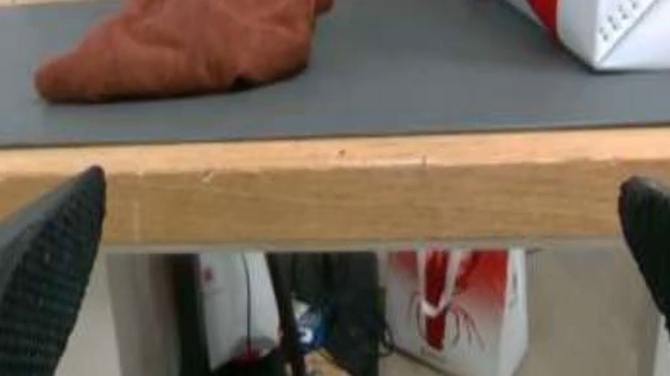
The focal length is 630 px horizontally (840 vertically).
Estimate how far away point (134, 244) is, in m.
0.231
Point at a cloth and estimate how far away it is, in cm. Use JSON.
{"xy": [217, 17], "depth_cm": 29.9}
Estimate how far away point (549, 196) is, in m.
0.211
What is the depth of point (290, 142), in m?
0.240
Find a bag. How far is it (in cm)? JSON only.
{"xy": [458, 304], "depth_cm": 137.4}
